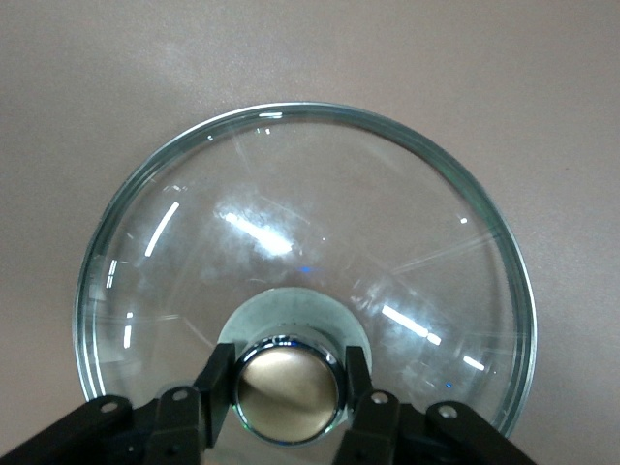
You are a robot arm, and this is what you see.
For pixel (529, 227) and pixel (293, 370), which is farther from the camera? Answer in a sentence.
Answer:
Pixel (529, 227) is deeper.
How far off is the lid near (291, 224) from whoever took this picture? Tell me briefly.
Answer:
195 mm from the camera.
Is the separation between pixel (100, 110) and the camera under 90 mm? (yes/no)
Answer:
no
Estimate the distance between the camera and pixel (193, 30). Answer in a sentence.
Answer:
That's 196 mm.
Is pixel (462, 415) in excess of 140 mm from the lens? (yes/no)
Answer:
no
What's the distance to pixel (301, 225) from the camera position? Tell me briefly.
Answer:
194 mm, roughly.
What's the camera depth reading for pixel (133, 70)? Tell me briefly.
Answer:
Estimated at 199 mm.
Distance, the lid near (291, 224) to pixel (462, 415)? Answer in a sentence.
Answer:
I get 118 mm.
